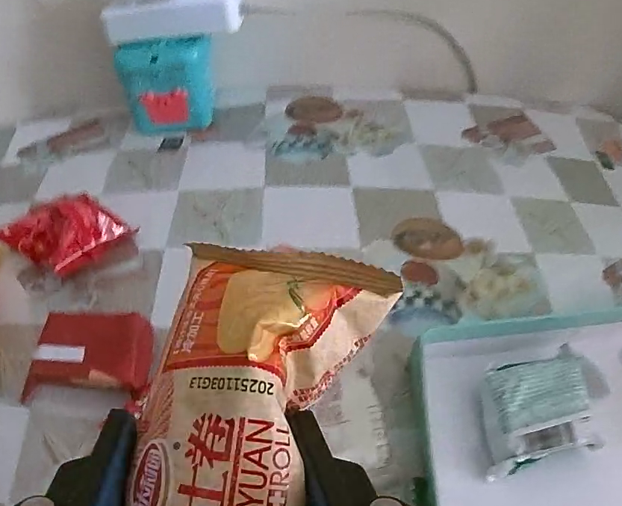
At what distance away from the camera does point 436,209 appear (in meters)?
0.332

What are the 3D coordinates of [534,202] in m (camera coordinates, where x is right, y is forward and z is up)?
(0.185, 0.345, 0.044)

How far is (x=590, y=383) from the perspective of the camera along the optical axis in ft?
0.795

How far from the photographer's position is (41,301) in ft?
0.876

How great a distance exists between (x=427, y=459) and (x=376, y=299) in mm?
122

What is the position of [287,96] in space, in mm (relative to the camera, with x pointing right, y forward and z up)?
(-18, 427, 151)

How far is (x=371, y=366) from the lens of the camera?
249 mm

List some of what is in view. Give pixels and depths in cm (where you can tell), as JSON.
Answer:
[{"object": "white power strip", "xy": [175, 6], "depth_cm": 30.7}, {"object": "orange Daliyuan Swiss roll packet", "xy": [243, 432], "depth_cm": 8.7}, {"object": "clear tray", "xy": [422, 372]}, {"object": "pale green packet", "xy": [537, 409], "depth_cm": 20.5}, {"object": "teal box", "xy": [172, 88], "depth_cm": 35.0}]

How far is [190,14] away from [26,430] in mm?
314

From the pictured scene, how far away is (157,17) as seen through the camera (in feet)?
1.027

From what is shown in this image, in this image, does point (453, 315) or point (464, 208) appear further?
point (464, 208)

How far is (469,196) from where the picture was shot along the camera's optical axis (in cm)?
34.4

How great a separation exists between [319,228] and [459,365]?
0.131 meters

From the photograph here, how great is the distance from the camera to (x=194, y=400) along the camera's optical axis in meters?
0.091

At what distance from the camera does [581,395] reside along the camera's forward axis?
0.683 ft

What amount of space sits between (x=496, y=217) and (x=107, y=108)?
1.237 feet

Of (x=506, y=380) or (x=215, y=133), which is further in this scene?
(x=215, y=133)
